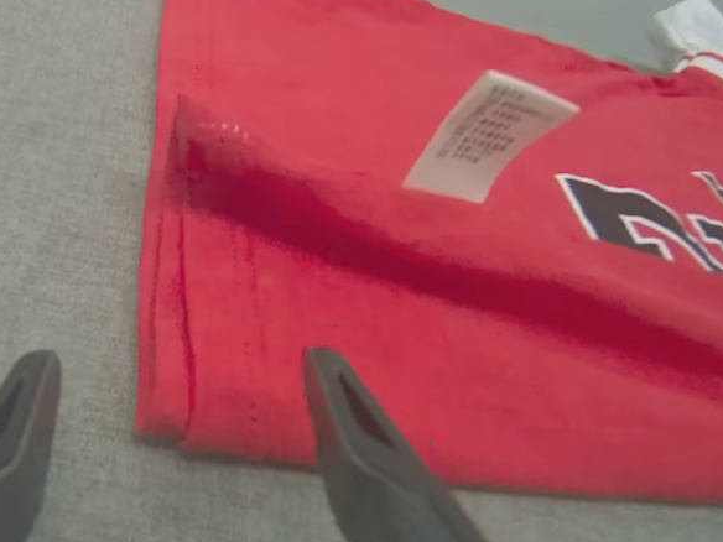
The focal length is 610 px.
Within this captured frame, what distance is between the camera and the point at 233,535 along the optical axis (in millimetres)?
107

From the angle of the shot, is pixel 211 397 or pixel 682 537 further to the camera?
pixel 682 537

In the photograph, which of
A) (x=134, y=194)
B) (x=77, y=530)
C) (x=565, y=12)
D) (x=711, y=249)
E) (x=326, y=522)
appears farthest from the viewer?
(x=565, y=12)

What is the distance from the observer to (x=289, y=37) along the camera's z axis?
0.23 metres

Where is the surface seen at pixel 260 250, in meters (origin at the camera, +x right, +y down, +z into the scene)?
(-0.024, -0.005, 0.147)

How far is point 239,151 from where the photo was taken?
141 millimetres

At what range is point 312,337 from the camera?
13.8 centimetres

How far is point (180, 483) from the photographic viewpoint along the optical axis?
10.8 cm

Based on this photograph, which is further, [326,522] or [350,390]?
[326,522]

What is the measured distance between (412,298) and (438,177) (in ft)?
0.10

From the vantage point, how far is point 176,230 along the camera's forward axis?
0.14 m

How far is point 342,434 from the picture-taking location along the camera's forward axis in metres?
0.09

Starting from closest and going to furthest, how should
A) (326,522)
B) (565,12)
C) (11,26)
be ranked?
(326,522), (11,26), (565,12)

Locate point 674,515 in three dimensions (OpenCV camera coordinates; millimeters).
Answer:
(72, 58, 161)

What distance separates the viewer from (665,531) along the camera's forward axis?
15.6cm

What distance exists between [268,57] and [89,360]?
0.445ft

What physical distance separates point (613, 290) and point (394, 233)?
0.06 meters

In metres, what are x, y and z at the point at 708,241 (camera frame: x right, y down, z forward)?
(0.114, -0.009, 0.241)

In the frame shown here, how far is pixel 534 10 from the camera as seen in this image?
27.96 inches

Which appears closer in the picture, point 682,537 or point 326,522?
point 326,522

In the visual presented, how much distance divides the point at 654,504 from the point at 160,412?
120 mm

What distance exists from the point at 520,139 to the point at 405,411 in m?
0.07
